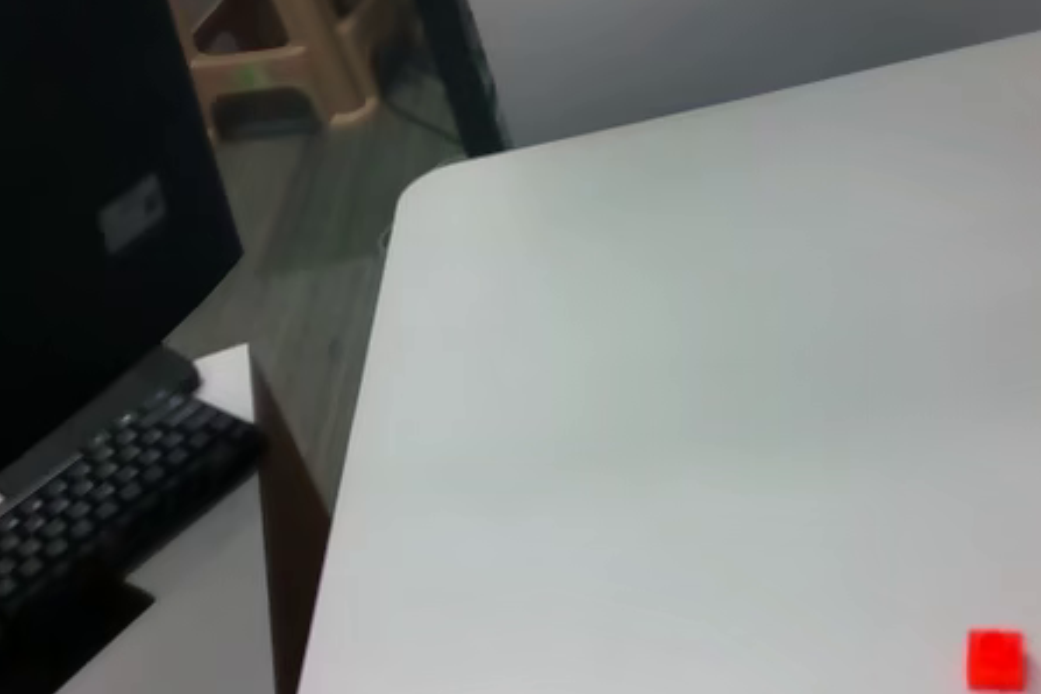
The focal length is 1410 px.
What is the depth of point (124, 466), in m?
0.915
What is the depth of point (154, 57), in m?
0.836
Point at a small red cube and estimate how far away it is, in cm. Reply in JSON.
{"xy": [995, 650], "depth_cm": 41.3}
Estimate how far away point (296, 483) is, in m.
1.016
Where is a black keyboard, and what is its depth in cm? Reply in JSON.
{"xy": [140, 480], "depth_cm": 89.9}
